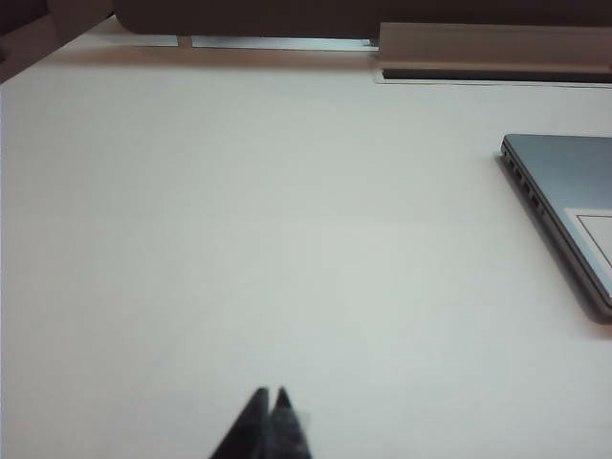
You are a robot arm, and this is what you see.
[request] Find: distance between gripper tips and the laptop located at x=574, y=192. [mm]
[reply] 346 mm.
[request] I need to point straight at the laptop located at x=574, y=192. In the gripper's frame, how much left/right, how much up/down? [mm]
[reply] 217 mm right, 65 mm down.
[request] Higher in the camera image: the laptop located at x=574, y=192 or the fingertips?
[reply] The laptop located at x=574, y=192.
